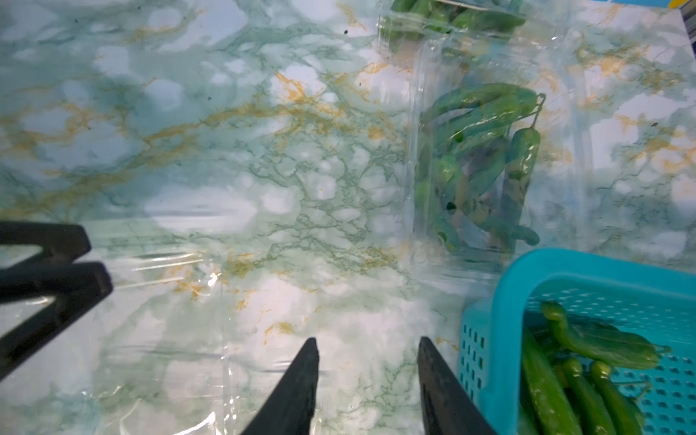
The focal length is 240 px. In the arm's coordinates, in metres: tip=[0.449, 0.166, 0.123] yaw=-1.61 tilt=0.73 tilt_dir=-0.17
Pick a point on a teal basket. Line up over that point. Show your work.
Teal basket: at (641, 298)
Where the gripper would land: (345, 315)
Offset right in the picture ≈ 0.148 m
Offset up in the picture ≈ 0.018 m
Picture right, in the arm's axes = (cos(yaw), sin(yaw)) = (cos(-1.61), sin(-1.61)) = (-0.039, -0.999)
Picture up, in the arm's axes = (-sin(yaw), cos(yaw)) = (0.999, -0.039)
Move = offset right · picture right + offset up · picture up = 0.148 · (-0.039, -0.999) + 0.018 · (0.999, -0.039) = (0.012, -0.149) m
Goal = tip + move = (0.449, 0.166) + (0.012, -0.149) = (0.461, 0.017) m
Length of the move = √(0.012² + (-0.149)²) = 0.149 m
Lined up to begin with (within 0.02 m)? 0.149 ≥ 0.02, so no
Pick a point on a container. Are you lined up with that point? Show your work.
Container: at (450, 171)
Where the gripper would land: (345, 315)
Offset right in the picture ≈ 0.073 m
Offset up in the picture ≈ 0.100 m
Picture right, in the arm's axes = (cos(yaw), sin(yaw)) = (cos(-1.61), sin(-1.61)) = (-0.039, -0.999)
Picture up, in the arm's axes = (-sin(yaw), cos(yaw)) = (0.999, -0.039)
Move = offset right · picture right + offset up · picture up = 0.073 · (-0.039, -0.999) + 0.100 · (0.999, -0.039) = (0.097, -0.077) m
Goal = tip + move = (0.449, 0.166) + (0.097, -0.077) = (0.546, 0.089) m
Length of the move = √(0.097² + (-0.077)²) = 0.124 m
Lined up (within 0.02 m)? 0.124 ≥ 0.02, so no
